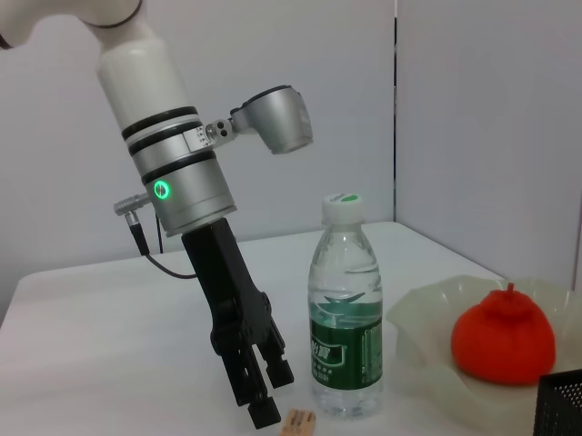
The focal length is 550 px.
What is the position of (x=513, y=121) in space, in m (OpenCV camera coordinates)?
(0.253, -0.115, 0.650)

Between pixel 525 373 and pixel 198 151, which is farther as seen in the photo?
pixel 525 373

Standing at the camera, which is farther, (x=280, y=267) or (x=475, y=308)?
(x=280, y=267)

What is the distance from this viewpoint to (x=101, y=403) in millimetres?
483

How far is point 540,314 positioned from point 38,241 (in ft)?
2.220

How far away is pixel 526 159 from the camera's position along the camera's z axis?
0.637m

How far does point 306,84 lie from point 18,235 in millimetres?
479

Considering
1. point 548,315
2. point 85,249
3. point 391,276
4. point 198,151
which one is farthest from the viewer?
point 85,249

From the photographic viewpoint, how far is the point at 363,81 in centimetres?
88.4

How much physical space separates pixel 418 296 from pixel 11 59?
607mm

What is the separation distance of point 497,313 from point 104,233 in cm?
59.0

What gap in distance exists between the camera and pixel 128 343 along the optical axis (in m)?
0.584

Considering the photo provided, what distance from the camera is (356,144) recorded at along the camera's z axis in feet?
2.995

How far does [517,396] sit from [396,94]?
0.565 metres

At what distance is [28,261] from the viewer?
0.815 metres

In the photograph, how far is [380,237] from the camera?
0.881 m

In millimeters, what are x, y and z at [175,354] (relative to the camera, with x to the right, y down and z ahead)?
(-123, 137, 559)

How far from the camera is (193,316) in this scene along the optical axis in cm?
64.0

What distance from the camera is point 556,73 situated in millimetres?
577

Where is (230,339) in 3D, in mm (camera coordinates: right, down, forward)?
(-45, 82, 376)

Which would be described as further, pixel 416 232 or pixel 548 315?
pixel 416 232

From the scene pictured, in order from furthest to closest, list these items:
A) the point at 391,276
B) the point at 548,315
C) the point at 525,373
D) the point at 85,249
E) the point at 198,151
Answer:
the point at 85,249 > the point at 391,276 > the point at 548,315 > the point at 525,373 > the point at 198,151

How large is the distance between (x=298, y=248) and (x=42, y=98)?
419mm
